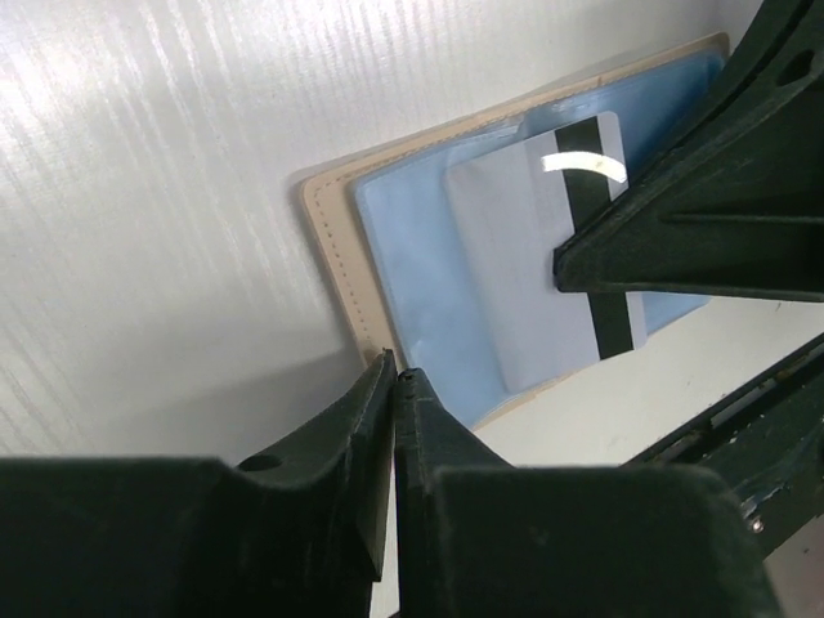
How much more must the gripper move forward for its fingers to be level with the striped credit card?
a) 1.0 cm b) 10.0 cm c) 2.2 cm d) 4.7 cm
d) 4.7 cm
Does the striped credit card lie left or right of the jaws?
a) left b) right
b) right
